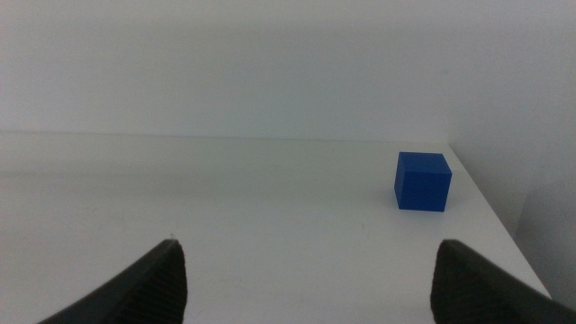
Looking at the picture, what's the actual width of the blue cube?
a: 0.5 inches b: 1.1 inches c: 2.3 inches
c: 2.3 inches
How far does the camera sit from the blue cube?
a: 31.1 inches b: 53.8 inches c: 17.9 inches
c: 17.9 inches
